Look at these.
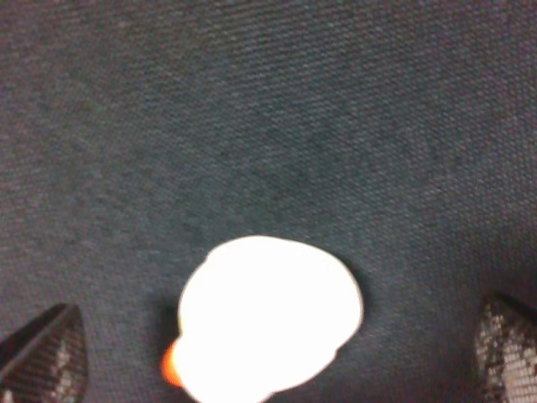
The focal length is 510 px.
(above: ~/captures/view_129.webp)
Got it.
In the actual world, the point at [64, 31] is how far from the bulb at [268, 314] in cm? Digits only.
9.6

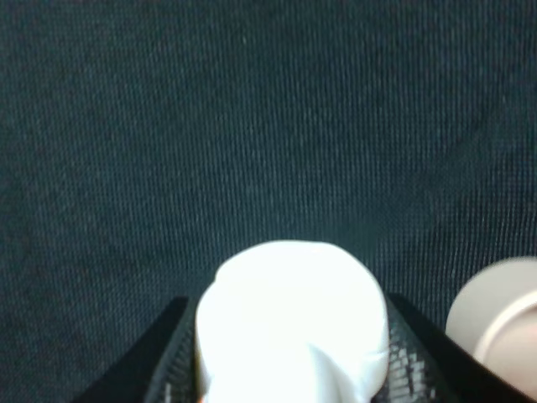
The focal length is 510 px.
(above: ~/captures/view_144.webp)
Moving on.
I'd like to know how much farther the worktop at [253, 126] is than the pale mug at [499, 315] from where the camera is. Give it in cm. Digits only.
3.5

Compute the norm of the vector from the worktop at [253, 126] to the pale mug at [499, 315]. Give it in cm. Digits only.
10.4

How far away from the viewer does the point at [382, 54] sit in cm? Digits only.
18.4

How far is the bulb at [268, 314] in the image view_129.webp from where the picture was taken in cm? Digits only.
13.5

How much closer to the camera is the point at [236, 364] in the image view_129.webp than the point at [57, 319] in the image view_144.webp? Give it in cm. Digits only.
7.2

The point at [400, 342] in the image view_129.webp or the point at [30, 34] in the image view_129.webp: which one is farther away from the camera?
point at [400, 342] in the image view_129.webp

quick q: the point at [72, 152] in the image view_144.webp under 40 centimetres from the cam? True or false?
True.

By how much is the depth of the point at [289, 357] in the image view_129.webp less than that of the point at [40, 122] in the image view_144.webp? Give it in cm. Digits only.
5.8

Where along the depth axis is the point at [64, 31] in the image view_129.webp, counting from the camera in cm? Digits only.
14.3

